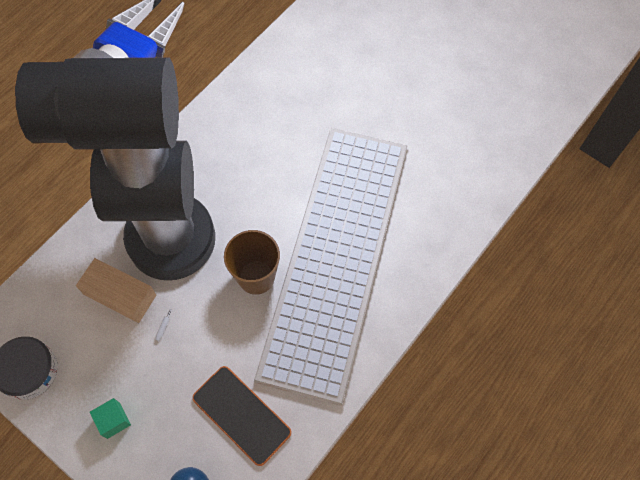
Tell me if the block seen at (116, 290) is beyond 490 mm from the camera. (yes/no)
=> yes
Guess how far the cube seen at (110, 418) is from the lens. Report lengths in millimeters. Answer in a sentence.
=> The cube seen at (110, 418) lies at roughly 996 mm from the camera.
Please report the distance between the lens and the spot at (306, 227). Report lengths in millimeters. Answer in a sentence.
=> From the lens, the spot at (306, 227) is about 1129 mm away.
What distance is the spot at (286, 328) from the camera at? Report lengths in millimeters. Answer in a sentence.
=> The estimated depth of the spot at (286, 328) from the camera is 1068 mm.
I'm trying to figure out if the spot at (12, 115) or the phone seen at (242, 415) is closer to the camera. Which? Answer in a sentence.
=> When the spot at (12, 115) and the phone seen at (242, 415) are compared by distance to the camera, the closer is the phone seen at (242, 415).
